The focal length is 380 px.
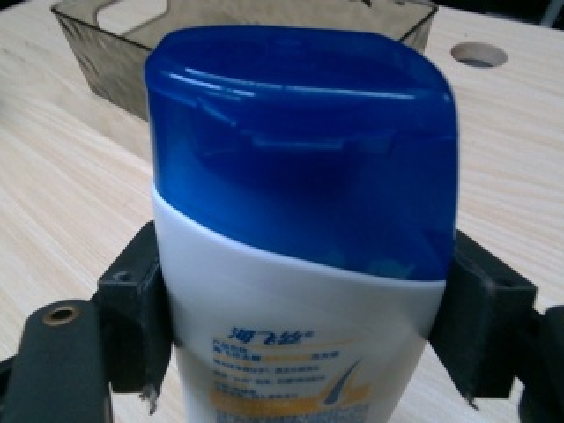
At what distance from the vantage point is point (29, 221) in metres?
0.256

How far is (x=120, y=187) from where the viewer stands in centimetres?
27.5

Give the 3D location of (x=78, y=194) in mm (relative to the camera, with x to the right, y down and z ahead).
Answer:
(-149, -12, 271)

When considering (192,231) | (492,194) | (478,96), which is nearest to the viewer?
(192,231)

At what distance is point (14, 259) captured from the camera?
0.236 meters

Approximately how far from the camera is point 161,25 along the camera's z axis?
384mm

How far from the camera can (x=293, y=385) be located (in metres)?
0.073

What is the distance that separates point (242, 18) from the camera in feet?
1.281

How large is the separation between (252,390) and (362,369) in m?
0.021

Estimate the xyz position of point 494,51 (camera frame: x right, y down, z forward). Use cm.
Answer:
(20.0, -15.1, 37.3)

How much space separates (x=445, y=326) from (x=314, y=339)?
33 millimetres

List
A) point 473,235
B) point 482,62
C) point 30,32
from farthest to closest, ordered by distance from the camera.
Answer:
point 30,32, point 482,62, point 473,235

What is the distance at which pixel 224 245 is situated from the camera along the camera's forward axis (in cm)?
6.0

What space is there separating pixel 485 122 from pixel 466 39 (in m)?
0.131

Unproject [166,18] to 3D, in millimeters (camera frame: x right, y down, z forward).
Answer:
(-119, -199, 386)

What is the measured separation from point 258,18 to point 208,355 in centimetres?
37.7

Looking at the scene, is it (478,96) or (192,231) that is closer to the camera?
(192,231)

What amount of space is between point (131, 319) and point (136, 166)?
0.242 m

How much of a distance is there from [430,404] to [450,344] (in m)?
0.121

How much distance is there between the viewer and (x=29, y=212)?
26.2 centimetres

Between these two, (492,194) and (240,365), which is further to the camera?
(492,194)

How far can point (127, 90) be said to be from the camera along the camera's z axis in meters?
0.303

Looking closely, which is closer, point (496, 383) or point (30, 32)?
point (496, 383)
